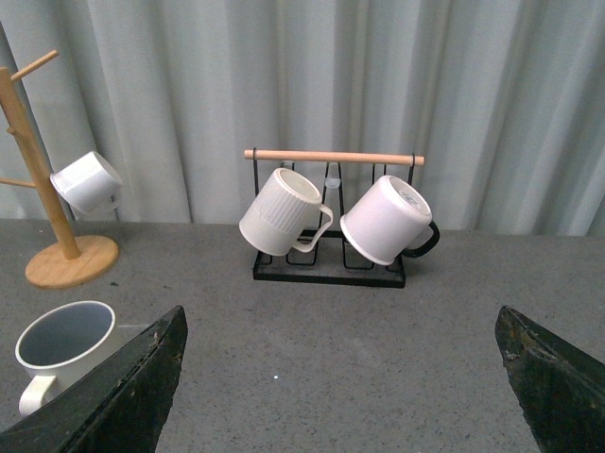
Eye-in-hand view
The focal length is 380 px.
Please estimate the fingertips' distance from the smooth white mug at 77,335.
Around 0.382 m
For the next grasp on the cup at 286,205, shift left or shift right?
Left
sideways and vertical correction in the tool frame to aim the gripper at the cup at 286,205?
Left by 0.030 m, then down by 0.141 m
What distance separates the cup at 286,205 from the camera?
Around 0.477 m
